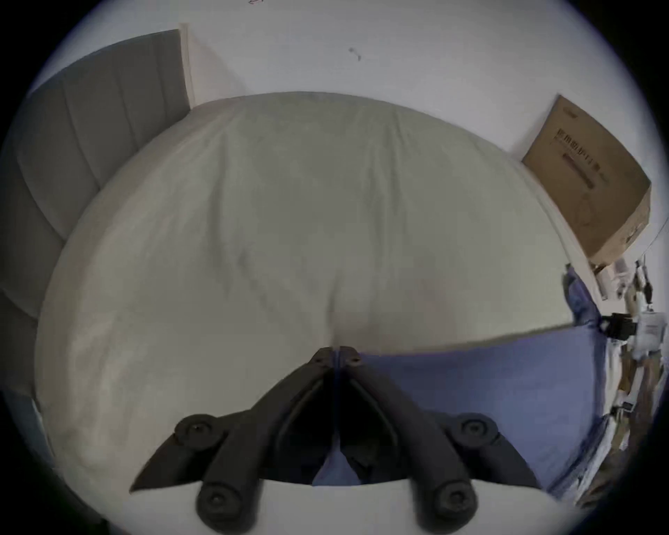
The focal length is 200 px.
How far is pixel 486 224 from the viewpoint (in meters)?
0.22

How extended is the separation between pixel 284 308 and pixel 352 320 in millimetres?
48

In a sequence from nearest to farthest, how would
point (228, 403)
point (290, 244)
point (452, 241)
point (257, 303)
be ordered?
point (228, 403)
point (257, 303)
point (290, 244)
point (452, 241)

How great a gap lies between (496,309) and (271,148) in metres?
0.35

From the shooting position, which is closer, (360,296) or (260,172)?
(360,296)

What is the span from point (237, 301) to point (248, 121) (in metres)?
0.41

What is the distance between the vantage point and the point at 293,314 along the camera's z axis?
5.18 inches

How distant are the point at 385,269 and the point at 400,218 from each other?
0.07 meters

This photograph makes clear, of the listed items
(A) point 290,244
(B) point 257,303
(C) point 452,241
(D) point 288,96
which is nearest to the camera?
(B) point 257,303

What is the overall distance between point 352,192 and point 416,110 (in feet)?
2.15

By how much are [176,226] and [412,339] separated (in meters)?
0.24

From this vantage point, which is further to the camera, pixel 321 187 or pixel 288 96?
pixel 288 96

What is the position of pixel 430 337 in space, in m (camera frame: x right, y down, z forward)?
(0.073, 0.052, 0.133)

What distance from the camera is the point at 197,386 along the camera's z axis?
0.313 feet

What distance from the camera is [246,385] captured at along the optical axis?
0.10 meters

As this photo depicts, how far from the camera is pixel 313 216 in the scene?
18.0cm

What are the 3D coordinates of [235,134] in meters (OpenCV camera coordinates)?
(-0.184, -0.249, 0.283)

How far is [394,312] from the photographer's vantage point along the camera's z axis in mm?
141

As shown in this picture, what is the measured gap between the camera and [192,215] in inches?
6.66

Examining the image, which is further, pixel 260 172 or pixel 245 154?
pixel 245 154

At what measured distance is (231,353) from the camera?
112 mm

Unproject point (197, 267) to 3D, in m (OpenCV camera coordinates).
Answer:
(-0.115, -0.001, 0.140)

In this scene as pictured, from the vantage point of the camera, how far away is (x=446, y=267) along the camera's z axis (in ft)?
0.55
